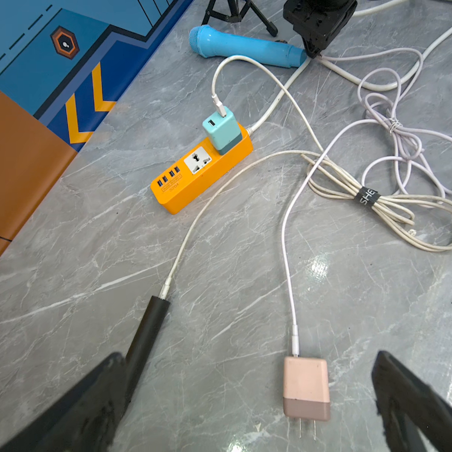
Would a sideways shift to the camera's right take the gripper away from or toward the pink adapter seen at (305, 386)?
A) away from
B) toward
B
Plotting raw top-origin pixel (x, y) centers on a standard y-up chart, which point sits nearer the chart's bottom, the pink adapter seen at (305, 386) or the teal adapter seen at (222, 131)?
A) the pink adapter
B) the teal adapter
B
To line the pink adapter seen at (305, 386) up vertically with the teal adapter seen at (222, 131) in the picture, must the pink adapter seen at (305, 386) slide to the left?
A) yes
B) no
A
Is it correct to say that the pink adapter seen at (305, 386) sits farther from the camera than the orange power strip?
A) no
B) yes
A
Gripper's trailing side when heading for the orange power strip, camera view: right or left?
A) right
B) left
A
